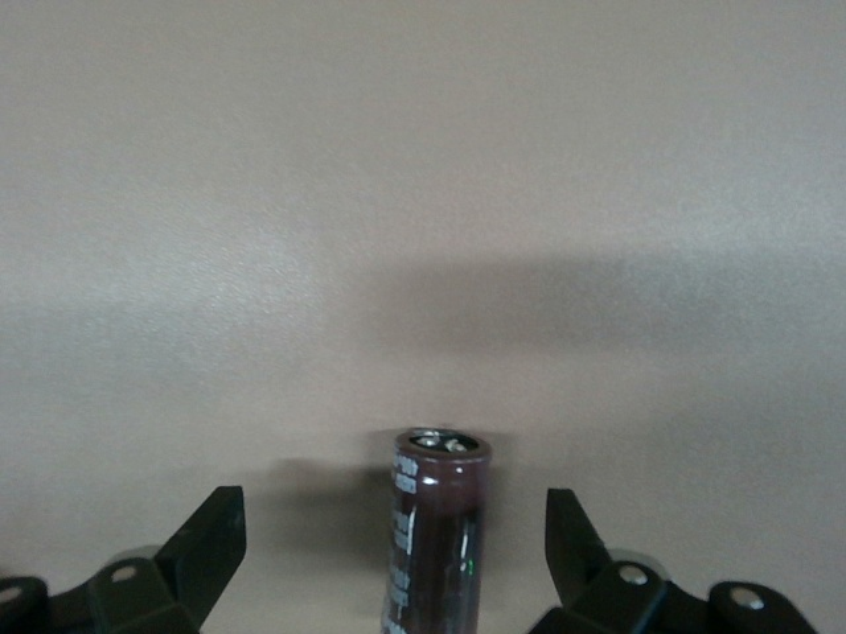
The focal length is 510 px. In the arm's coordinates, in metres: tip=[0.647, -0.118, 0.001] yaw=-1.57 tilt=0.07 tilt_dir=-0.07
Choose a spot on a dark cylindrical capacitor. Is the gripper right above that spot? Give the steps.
Dark cylindrical capacitor: pixel (439, 472)
Going straight down, the gripper lands at: (395, 516)
Offset right in the image ≈ 0.014 m
Offset up in the image ≈ 0.021 m
Image right, in the arm's axes = (cos(yaw), sin(yaw)) = (cos(-1.57), sin(-1.57)) = (0.001, -1.000)
Image up, in the arm's axes = (-sin(yaw), cos(yaw)) = (1.000, 0.001)
Move = offset right * image right + offset up * image up = 0.014 * (0.001, -1.000) + 0.021 * (1.000, 0.001) = (0.021, -0.014) m
New position = tip + move = (0.647, -0.118) + (0.021, -0.014) = (0.668, -0.132) m
Distance to move = sqrt(0.021^2 + (-0.014)^2) = 0.025 m
Lined up (within 0.02 m)? 0.025 >= 0.02, so no
